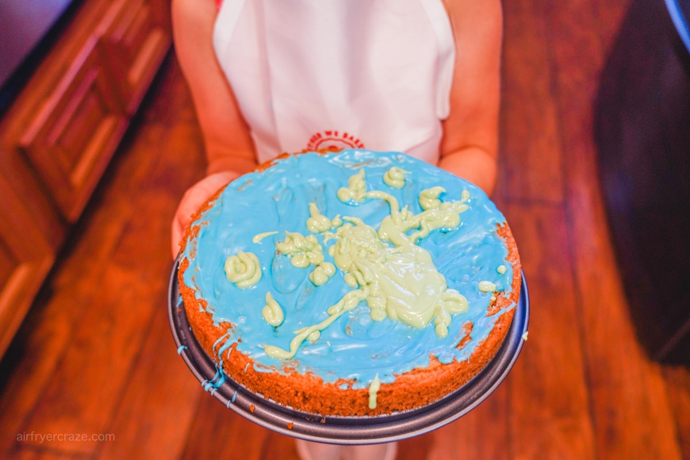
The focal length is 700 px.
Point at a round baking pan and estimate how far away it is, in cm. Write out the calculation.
Position in the image: (344, 425)
Edges: (192, 373), (490, 393)
Span in pixels = √((490 - 192)² + (393 - 373)²) = 299 px
True span ≈ 21.2 cm
Depth = focal length × true span / span in pixels = 700 × 21.2 / 299 = 49.6 cm
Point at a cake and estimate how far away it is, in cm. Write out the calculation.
Position in the image: (349, 282)
Edges: (178, 279), (517, 284)
Span in pixels = √((517 - 178)² + (284 - 279)²) = 339 px
True span ≈ 25.1 cm
Depth = focal length × true span / span in pixels = 700 × 25.1 / 339 = 51.8 cm
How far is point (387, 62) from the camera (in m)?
0.64
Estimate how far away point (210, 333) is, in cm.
50.3
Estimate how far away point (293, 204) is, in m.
0.57
